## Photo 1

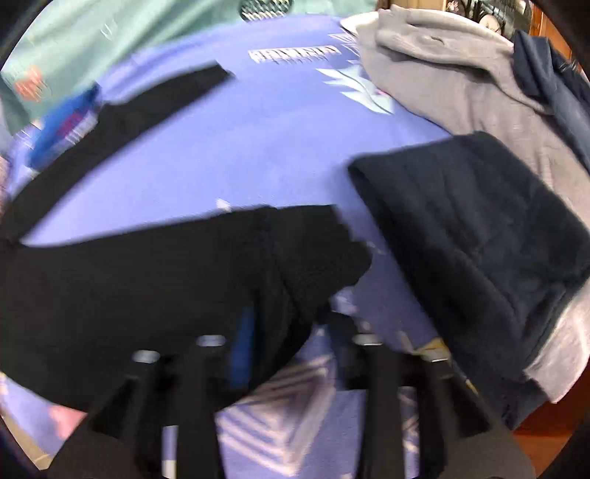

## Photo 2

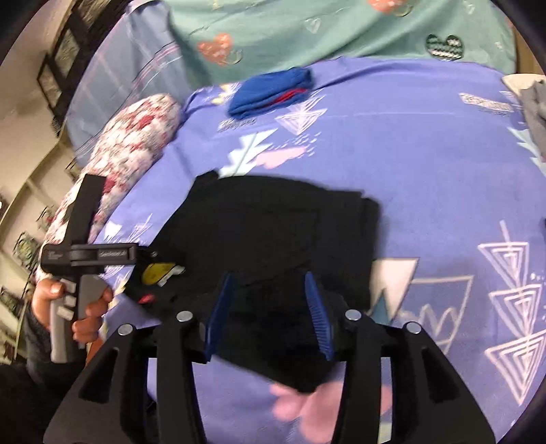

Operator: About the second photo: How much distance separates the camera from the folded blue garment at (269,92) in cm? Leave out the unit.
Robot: 41.3
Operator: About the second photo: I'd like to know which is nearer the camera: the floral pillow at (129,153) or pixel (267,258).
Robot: pixel (267,258)
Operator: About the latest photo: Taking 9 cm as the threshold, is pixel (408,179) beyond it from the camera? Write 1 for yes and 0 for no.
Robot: 1
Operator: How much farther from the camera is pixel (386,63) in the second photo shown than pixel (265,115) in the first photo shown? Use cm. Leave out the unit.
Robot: 10.9
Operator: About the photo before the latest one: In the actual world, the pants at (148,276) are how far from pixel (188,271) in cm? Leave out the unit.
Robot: 3.7
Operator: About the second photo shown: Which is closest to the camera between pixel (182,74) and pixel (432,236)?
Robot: pixel (432,236)
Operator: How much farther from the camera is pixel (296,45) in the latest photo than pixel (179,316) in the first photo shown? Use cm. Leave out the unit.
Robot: 33.0
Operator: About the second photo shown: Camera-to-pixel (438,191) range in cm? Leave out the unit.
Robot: 18.2
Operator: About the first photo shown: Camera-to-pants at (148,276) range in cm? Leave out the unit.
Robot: 14.7
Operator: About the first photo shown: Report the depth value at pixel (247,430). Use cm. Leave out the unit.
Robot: 9.8
